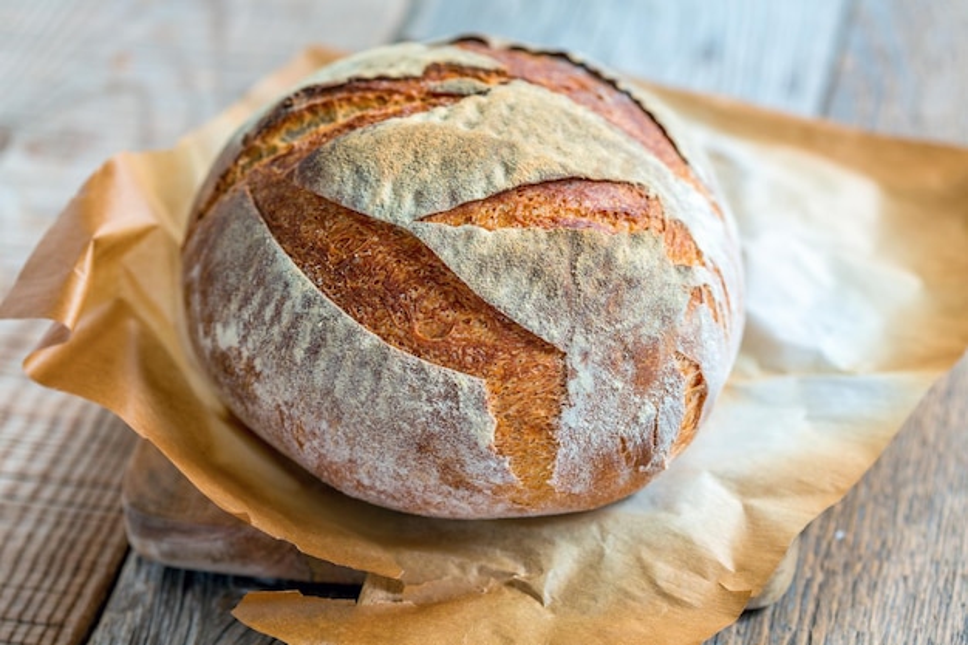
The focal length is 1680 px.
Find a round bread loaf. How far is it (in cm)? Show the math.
Pixel: (466, 280)
Edges: (187, 238), (739, 322)
Size in the image = sqrt((739 - 187)**2 + (322 - 238)**2) = 558 px
Physical size ~ 22.0 cm
Depth = focal length * physical size / size in the image = 1680 * 22.0 / 558 = 66.2 cm
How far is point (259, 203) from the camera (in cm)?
69.0
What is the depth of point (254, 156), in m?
0.72
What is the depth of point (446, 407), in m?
0.64
